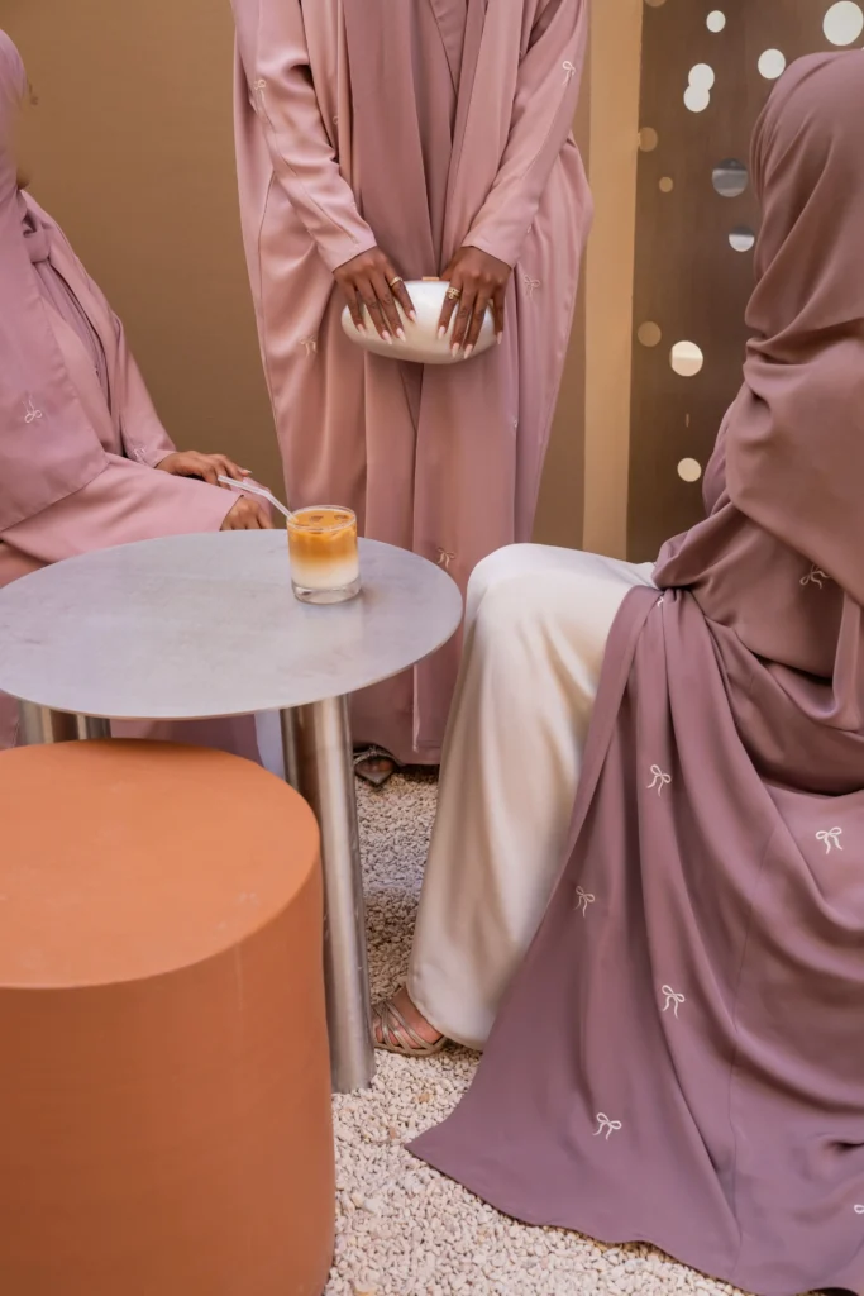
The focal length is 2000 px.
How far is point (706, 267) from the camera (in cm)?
289.7
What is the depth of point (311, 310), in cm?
255.3
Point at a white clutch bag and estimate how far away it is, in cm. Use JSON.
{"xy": [420, 329], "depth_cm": 241.2}
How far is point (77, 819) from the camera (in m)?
1.82
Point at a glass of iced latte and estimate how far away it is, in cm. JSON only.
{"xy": [324, 553], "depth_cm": 205.2}
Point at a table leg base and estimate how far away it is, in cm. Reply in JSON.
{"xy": [340, 880], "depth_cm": 207.2}
